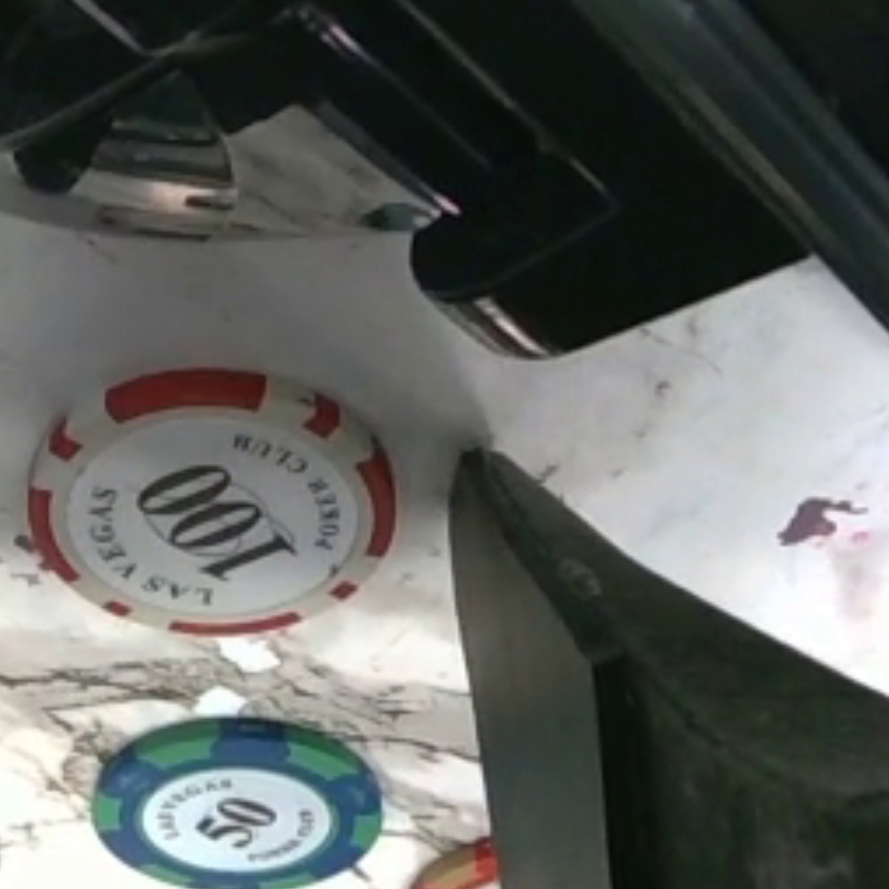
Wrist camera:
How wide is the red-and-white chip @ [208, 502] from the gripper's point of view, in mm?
40 millimeters.

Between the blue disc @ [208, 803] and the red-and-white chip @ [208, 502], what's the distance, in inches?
2.3 inches.

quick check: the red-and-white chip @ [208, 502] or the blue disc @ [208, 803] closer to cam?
The red-and-white chip.

